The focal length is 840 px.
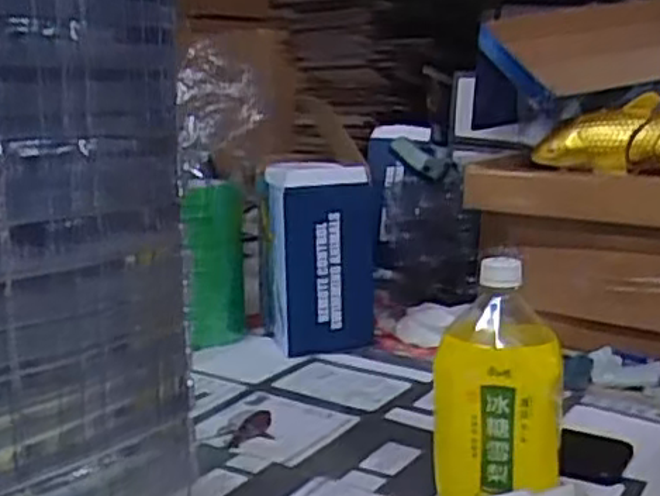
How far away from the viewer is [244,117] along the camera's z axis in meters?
1.010

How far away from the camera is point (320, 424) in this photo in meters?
0.835

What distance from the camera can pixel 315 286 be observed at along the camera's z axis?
1.008 metres

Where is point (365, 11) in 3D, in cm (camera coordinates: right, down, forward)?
(5.3, -35.2, 125.9)

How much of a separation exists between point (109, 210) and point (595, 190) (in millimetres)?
643

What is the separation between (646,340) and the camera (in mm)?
994

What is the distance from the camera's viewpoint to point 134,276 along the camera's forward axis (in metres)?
0.512

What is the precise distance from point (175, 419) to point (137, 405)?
0.141ft

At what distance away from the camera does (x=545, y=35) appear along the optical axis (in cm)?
114.6

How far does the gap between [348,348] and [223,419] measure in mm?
221

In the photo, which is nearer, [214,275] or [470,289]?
[214,275]

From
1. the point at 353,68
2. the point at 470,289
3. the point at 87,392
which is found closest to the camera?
the point at 87,392

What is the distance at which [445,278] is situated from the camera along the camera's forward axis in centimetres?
121.5

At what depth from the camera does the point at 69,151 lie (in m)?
0.466

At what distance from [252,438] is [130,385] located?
30.3 centimetres

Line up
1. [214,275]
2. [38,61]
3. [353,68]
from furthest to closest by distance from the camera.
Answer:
[353,68] > [214,275] > [38,61]

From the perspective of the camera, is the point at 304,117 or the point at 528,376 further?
the point at 304,117

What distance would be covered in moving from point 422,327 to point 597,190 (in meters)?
0.282

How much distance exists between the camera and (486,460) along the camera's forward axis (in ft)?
2.043

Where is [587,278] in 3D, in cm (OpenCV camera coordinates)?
(31.4, 3.7, 101.3)

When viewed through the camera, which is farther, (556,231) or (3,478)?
(556,231)

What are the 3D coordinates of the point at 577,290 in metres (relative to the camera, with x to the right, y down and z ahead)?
(0.303, 0.053, 1.020)

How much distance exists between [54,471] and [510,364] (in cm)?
31.3
